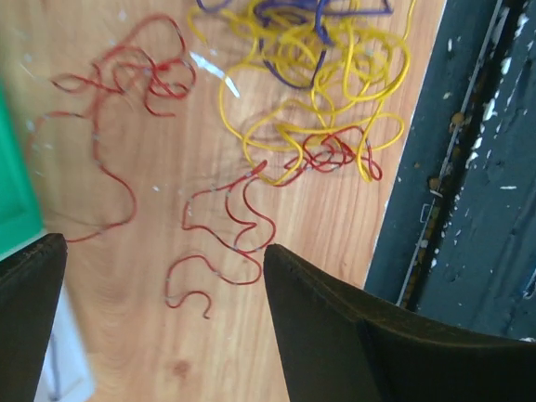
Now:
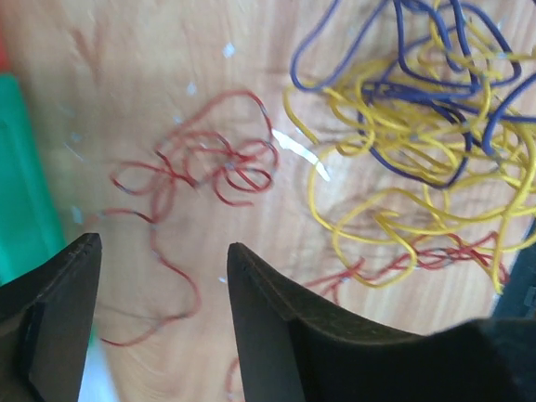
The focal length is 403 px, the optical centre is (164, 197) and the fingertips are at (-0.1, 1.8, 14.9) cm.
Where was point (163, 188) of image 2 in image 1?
[102, 102]
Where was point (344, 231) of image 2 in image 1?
[254, 141]
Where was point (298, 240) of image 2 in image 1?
[218, 152]
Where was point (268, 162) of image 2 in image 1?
[187, 78]
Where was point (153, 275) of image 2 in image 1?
[97, 184]
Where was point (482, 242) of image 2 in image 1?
[358, 144]
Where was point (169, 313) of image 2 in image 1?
[112, 220]
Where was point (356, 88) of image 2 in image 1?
[249, 11]
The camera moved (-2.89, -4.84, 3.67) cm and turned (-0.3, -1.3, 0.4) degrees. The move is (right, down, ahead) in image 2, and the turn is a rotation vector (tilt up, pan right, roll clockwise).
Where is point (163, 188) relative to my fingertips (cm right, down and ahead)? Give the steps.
Same point in image 1: (102, 102)
Lens distortion: small
Corrected for the turn = (102, 102) rotated by (0.3, 1.3, -0.4) degrees = (111, 100)
Shift in y = 100 - 188 = -88 px
Pixels from centre = 100 - 197 = -97 px
Depth = (focal length * move down - pixels from centre * move ahead) / shift = (403 * (-4.84) - (-97) * 3.67) / (-88) = (-1950.52 - (-355.99)) / (-88) = -1594.53 / (-88) = 18.1 cm
Right of the camera = (x - centre x) * depth / focal length = (163 - 164) * 18.1 / 403 = 0.0 cm
Down from the camera = (y - centre y) * depth / focal length = (188 - 197) * 18.1 / 403 = -0.4 cm
From the fingertips = (right, down, depth) - fingertips = (0.0, -0.4, 18.1) - (-0.1, 1.8, 14.9) = (0.1, -2.2, 3.2) cm
Would the fingertips close on that exact spot? no
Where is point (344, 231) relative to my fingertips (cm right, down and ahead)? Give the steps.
Same point in image 1: (254, 141)
Lens distortion: small
Corrected for the turn = (254, 141) rotated by (0.3, 1.3, -0.4) degrees = (263, 138)
Shift in y = 138 - 231 = -93 px
Pixels from centre = 138 - 197 = -59 px
Depth = (focal length * move down - pixels from centre * move ahead) / shift = (403 * (-4.84) - (-59) * 3.67) / (-93) = (-1950.52 - (-216.53)) / (-93) = -1733.99 / (-93) = 18.6 cm
Right of the camera = (x - centre x) * depth / focal length = (344 - 164) * 18.6 / 403 = 8.3 cm
Down from the camera = (y - centre y) * depth / focal length = (231 - 197) * 18.6 / 403 = 1.6 cm
From the fingertips = (right, down, depth) - fingertips = (8.3, 1.6, 18.6) - (-0.1, 1.8, 14.9) = (8.4, -0.2, 3.7) cm
Would the fingertips close on that exact spot? no
